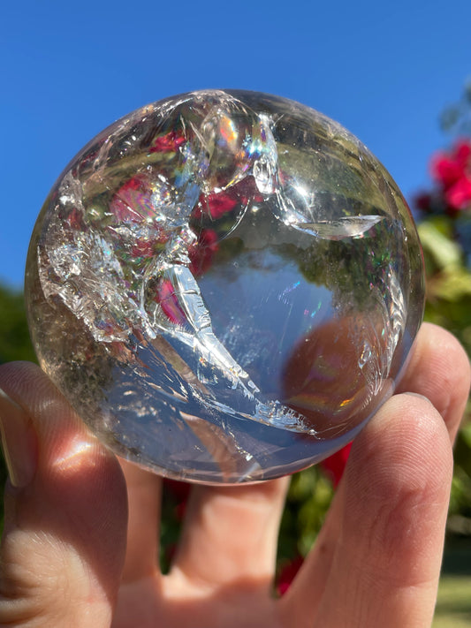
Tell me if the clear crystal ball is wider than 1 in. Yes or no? yes
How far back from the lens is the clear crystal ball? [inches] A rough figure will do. I'd estimate 5 in.
